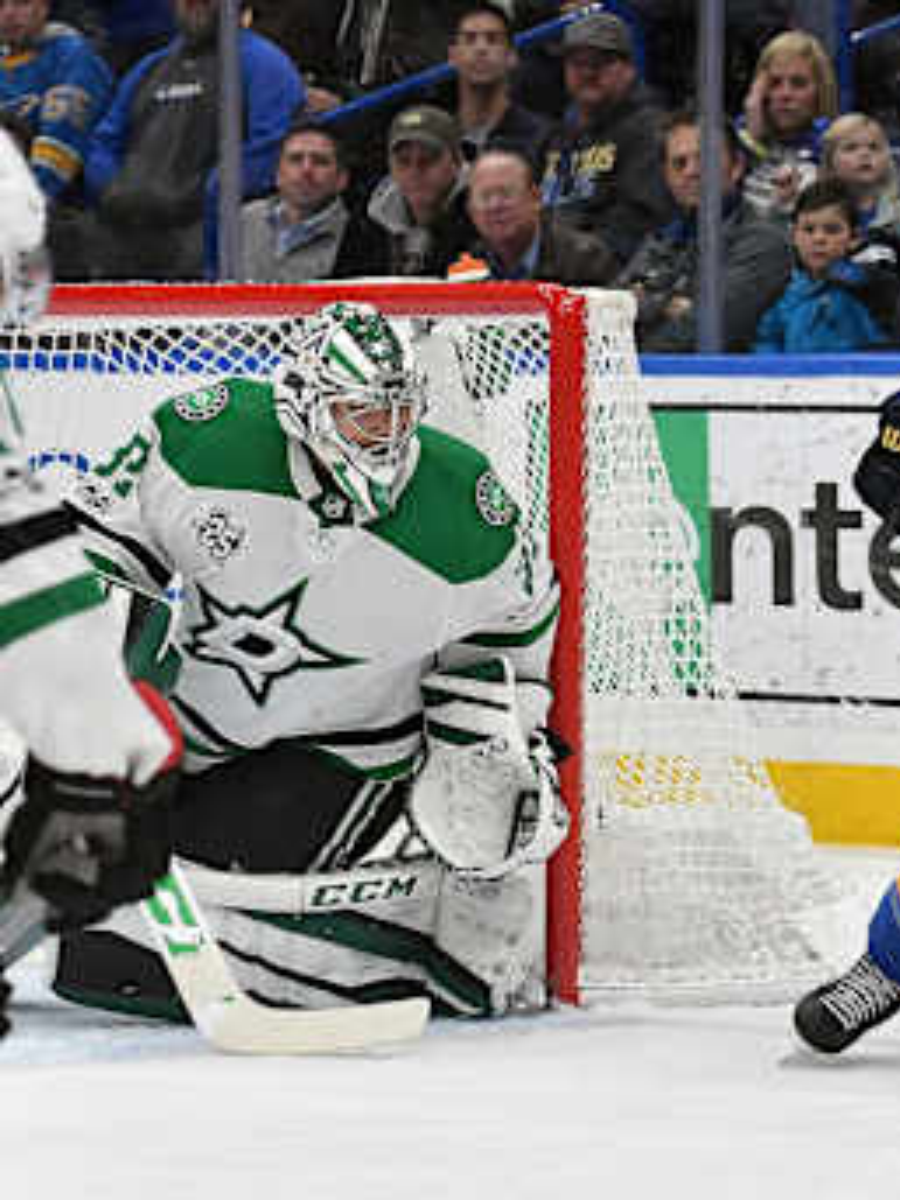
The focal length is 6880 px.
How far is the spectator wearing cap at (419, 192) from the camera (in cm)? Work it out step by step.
Endpoints: (408, 108), (423, 277)
Real size: about 34.1 cm
Size in pixels = sqrt((423 - 408)^2 + (277 - 108)^2) = 170 px
Depth = focal length * real size / size in pixels = 6880 * 34.1 / 170 = 1380.0 cm
